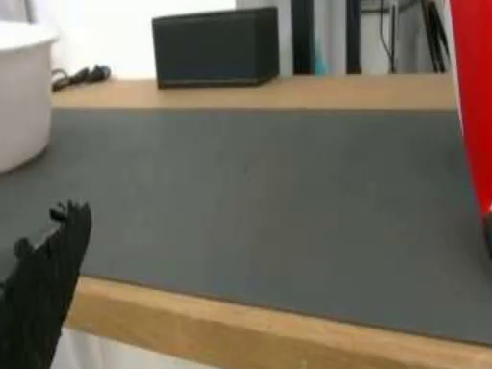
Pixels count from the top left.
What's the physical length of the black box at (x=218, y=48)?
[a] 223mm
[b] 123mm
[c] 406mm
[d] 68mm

[a] 223mm

